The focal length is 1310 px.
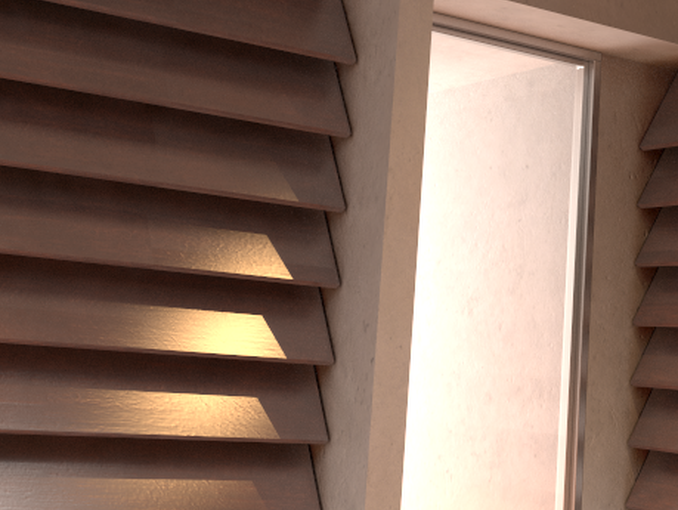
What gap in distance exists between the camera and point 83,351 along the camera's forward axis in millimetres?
3013

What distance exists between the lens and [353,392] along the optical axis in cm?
316

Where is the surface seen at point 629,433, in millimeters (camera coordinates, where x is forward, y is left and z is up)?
(4175, -920, -563)

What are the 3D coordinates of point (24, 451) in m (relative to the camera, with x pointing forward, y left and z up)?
(2.92, 0.69, -0.43)

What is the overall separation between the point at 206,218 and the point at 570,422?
59.9 inches

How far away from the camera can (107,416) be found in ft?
9.70

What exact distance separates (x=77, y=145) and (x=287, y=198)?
53 cm

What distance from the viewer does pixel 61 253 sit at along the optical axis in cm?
289

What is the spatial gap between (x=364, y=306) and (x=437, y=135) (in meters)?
0.88

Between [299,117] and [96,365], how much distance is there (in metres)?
0.77

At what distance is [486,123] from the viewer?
396 centimetres

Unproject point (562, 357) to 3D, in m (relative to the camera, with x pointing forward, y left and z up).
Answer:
(4.08, -0.69, -0.31)

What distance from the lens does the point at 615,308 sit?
164 inches

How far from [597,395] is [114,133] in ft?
6.10

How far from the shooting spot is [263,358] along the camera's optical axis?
3.15 metres

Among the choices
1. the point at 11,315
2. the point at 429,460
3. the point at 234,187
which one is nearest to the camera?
the point at 11,315

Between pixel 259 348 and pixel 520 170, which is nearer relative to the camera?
pixel 259 348

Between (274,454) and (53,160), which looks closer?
(53,160)

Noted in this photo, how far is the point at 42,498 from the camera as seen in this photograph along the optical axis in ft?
9.45

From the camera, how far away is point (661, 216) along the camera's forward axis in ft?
13.9

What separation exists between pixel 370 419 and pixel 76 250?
0.78 metres

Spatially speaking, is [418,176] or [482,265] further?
[482,265]

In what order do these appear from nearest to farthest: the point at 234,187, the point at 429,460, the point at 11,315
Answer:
the point at 11,315 → the point at 234,187 → the point at 429,460
